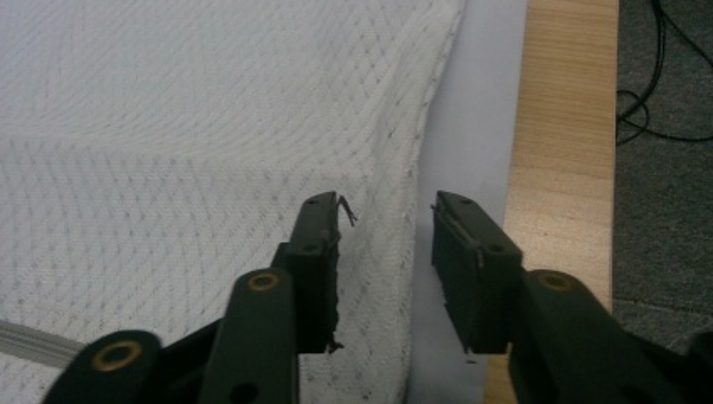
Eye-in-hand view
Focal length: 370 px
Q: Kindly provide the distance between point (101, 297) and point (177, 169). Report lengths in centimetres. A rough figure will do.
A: approx. 6 centimetres
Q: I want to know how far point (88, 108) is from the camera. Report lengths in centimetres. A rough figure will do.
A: approx. 17 centimetres
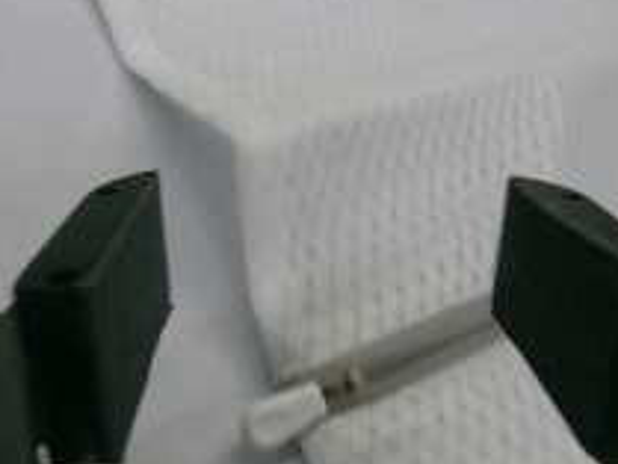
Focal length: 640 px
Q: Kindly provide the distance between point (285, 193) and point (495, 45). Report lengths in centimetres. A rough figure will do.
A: approx. 13 centimetres
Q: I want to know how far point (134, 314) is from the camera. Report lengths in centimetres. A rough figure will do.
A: approx. 9 centimetres
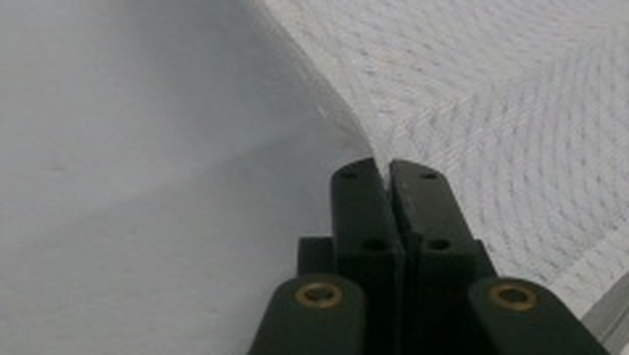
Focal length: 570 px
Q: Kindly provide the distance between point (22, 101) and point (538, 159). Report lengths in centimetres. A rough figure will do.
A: approx. 13 centimetres
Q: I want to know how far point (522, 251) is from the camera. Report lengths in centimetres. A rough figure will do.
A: approx. 14 centimetres
